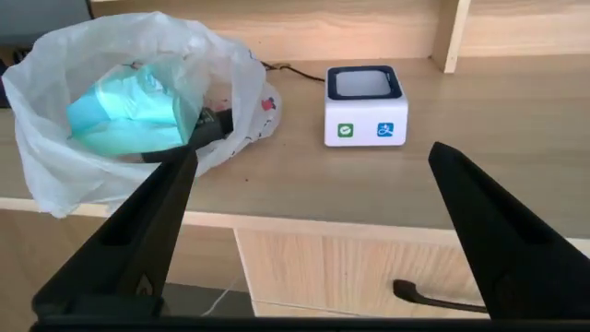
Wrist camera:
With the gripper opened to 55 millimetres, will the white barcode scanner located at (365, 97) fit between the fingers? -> Nope.
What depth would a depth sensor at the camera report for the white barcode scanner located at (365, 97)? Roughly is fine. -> Approximately 354 millimetres.
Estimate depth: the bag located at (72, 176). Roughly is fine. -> It's about 275 millimetres away.
